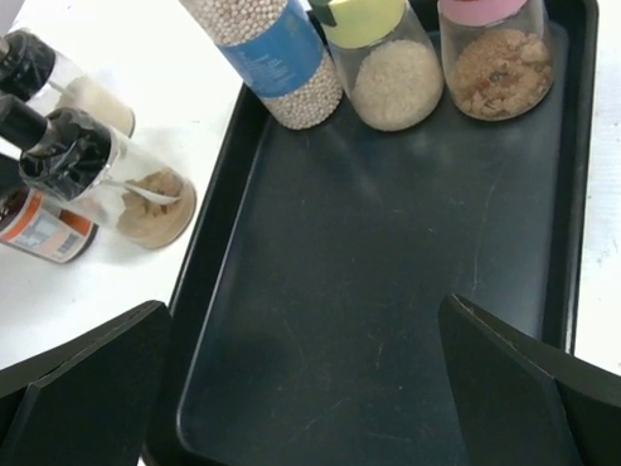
**Is it more than 14 centimetres from the camera to the surface at column 200, row 436?**
yes

**Estimate the camera's range to the surface at column 357, row 276.**
I'd estimate 30.6 centimetres.

**Am I right that the surface at column 562, row 219 is closer to the camera than the surface at column 470, row 158, or not?**
yes

**does the surface at column 209, row 106 exceed 30 centimetres in distance from the camera**
yes

